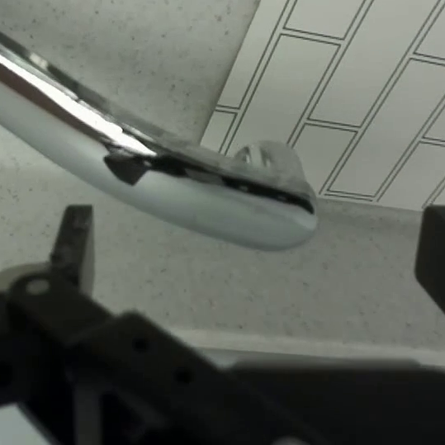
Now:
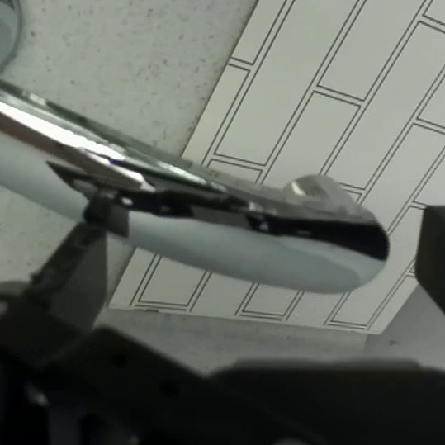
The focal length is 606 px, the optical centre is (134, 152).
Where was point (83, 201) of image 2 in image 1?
moved
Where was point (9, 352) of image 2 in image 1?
on the gripper
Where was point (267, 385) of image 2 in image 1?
on the gripper
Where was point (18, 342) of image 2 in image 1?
on the gripper
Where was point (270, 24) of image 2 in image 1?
out of view
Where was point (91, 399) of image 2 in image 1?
on the gripper
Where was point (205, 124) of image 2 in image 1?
out of view
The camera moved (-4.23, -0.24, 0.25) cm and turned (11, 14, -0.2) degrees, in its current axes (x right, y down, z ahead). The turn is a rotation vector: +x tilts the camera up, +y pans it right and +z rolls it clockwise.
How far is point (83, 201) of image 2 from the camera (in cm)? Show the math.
Same point in image 1: it moved, so can't triangulate
Depth ≈ 15.3 cm
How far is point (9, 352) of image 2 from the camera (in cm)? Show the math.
Same point in image 1: it moves with the camera, so can't triangulate
Depth ≈ 10.8 cm
